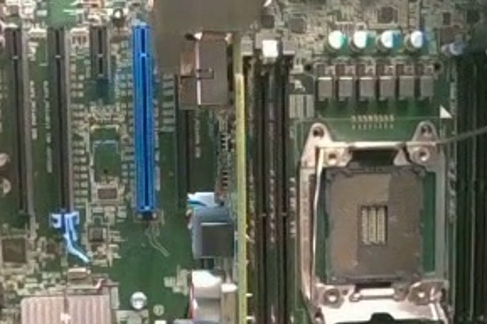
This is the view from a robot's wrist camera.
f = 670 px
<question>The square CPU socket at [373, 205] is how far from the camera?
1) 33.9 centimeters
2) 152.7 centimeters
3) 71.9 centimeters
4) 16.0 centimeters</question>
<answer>1)</answer>
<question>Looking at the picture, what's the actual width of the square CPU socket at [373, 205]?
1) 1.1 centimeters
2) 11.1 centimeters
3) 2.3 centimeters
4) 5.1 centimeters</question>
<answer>4)</answer>
